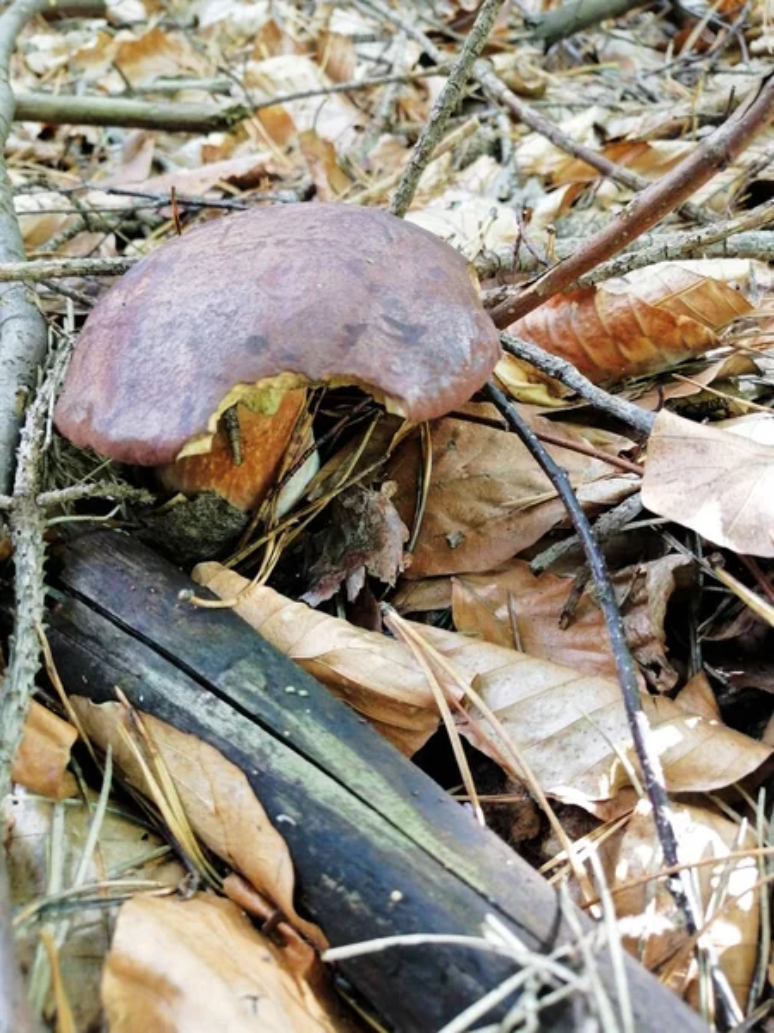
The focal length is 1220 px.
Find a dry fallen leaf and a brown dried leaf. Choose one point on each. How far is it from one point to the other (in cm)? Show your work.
Dry fallen leaf: at (645, 315), depth ≈ 28.0 cm
Brown dried leaf: at (207, 801), depth ≈ 20.7 cm
Difference in the image plane ≈ 13.0 cm
Depth difference = 28.0 - 20.7 = 7.3 cm
Straight-line distance = sqrt(difference in the image plane^2 + depth difference^2) = sqrt(13.0^2 + 7.3^2) = 14.9 cm
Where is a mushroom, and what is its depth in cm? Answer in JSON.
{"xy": [272, 340], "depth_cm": 21.0}
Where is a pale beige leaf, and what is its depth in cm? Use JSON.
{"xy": [515, 692], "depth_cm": 23.1}
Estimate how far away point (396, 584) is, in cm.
26.3
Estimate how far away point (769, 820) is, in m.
0.215
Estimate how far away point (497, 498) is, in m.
0.268
